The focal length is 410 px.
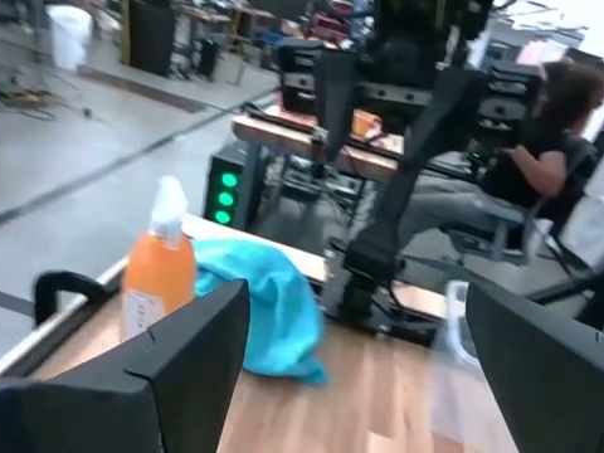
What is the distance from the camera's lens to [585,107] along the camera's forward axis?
177.3 centimetres

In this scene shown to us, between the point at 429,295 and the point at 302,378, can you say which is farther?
the point at 429,295

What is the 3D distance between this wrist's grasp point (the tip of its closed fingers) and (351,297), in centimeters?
59.8

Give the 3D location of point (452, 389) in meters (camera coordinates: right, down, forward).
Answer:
(0.194, 0.210, 0.510)

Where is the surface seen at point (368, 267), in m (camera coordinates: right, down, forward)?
(0.107, 0.066, 0.651)

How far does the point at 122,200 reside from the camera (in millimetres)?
2686

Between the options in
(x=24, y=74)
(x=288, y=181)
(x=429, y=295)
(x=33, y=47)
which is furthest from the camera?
(x=33, y=47)

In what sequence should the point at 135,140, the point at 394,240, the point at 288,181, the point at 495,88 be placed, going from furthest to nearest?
1. the point at 135,140
2. the point at 288,181
3. the point at 394,240
4. the point at 495,88

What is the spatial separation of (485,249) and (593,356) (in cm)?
221.4

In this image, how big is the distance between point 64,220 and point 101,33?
4.252 meters

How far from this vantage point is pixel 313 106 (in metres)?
0.318

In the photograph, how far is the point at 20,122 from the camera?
335.8cm

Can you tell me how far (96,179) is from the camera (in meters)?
2.839

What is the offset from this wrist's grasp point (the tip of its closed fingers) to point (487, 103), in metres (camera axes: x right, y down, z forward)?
(0.112, -0.105, 0.165)

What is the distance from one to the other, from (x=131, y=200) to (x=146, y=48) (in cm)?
352.2

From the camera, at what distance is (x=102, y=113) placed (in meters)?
3.949

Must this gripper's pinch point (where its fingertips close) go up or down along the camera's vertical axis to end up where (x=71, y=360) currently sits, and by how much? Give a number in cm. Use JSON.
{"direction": "down", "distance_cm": 14.7}

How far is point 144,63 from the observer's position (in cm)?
546.8

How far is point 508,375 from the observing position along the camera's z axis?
8.4 centimetres

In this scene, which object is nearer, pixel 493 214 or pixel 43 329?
pixel 43 329

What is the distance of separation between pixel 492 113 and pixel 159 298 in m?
0.384

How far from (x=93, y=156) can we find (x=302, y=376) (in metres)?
3.098

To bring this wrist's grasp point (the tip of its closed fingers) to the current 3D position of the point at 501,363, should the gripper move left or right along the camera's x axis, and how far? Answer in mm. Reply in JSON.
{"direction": "right", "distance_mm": 27}

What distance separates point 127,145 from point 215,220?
5.347 ft

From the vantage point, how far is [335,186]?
2.936 m

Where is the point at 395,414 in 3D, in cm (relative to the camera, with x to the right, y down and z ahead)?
(13.2, 26.3, 55.9)

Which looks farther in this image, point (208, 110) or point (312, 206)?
point (208, 110)
